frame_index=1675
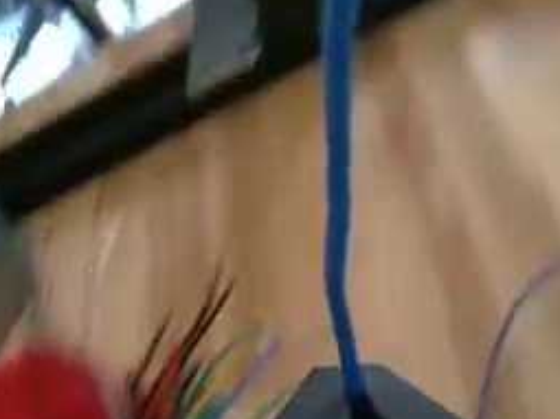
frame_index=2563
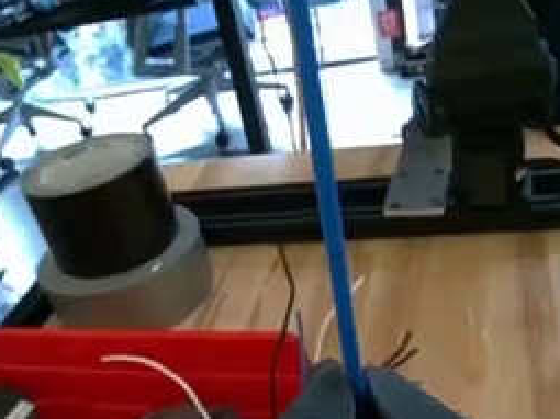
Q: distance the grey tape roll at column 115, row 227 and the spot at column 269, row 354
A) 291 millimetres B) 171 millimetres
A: B
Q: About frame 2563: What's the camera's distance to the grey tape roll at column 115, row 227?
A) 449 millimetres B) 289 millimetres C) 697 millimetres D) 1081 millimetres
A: A
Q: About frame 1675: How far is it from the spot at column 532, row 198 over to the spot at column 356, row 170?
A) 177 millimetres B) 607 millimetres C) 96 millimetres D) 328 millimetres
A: C
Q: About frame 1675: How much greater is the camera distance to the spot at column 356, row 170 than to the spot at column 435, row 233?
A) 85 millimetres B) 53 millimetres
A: B
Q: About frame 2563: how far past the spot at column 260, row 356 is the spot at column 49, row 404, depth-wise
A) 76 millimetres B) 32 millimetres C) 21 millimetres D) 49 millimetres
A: D
